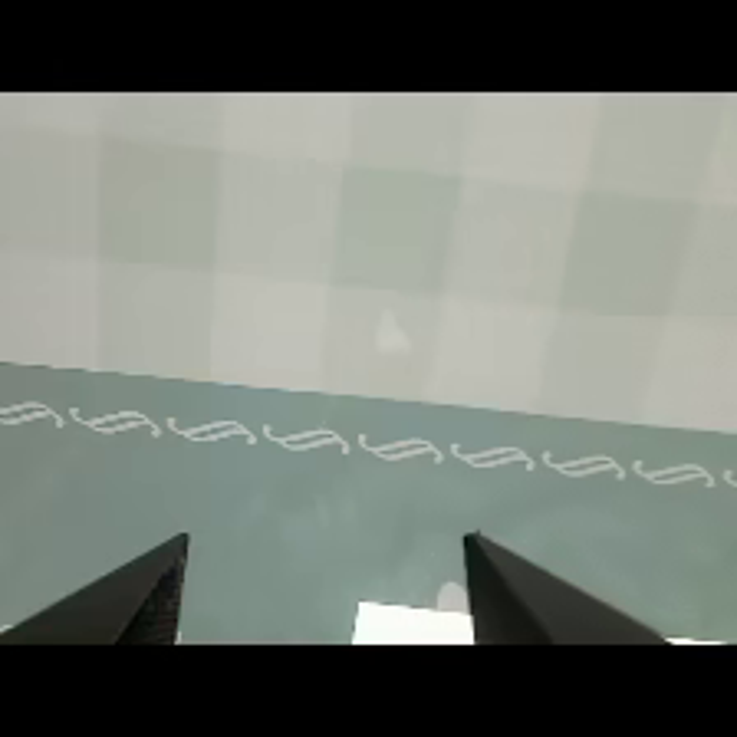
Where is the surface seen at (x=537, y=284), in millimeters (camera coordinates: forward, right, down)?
(270, 78, -45)

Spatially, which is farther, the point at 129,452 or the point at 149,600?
the point at 129,452

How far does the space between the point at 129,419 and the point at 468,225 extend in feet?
0.47

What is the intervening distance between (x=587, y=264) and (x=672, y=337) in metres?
0.04

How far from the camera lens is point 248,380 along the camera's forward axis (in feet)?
0.92

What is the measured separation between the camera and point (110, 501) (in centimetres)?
29.7

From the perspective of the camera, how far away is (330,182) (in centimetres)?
25.6

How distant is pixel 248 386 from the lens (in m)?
0.28

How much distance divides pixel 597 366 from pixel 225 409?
5.51 inches

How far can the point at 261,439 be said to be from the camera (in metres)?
0.29

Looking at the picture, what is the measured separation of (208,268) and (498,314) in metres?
0.10

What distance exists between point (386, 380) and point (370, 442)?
2.6 cm

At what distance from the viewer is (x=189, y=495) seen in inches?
11.68

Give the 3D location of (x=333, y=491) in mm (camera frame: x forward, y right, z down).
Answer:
(297, 6, 32)

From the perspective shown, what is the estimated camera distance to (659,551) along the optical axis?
0.31m

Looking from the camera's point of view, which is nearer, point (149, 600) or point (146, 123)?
point (149, 600)

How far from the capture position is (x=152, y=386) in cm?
28.1

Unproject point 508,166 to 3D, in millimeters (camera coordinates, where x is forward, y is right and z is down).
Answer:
(255, 64, -83)

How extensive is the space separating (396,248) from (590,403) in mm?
96

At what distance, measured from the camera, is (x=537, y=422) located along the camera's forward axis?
11.36 inches

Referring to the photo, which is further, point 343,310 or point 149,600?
point 343,310
